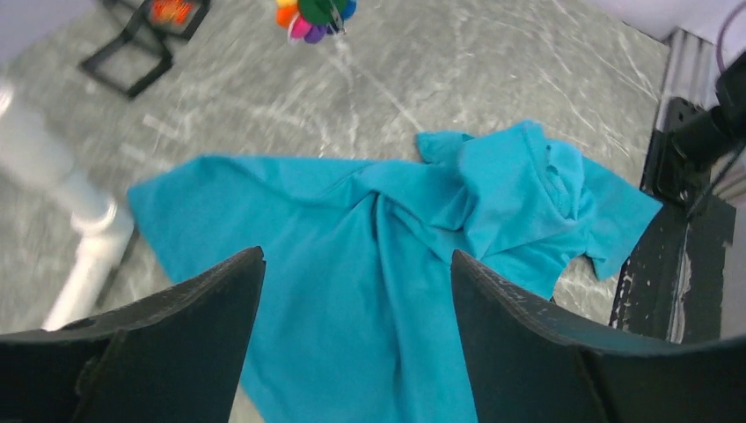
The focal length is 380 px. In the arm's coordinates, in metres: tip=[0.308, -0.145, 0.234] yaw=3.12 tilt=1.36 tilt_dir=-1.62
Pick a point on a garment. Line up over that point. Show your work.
Garment: at (358, 224)
Where the gripper would land: (332, 340)
Gap right in the image ≈ 0.018 m
Gap up in the image ≈ 0.106 m
Image right, in the arm's axes = (cos(yaw), sin(yaw)) = (cos(3.12), sin(3.12)) = (-1.000, 0.022)
Image up, in the arm's axes = (-sin(yaw), cos(yaw)) = (-0.022, -1.000)
Move = gap right · image right + gap up · image up = 0.018 · (-1.000, 0.022) + 0.106 · (-0.022, -1.000) = (-0.020, -0.106) m
New position = tip + move = (0.308, -0.145) + (-0.020, -0.106) = (0.288, -0.251) m
Distance to move = √((-0.020)² + (-0.106)²) = 0.108 m
Lined up before the move (within 0.02 m)? 0.108 ≥ 0.02, so no
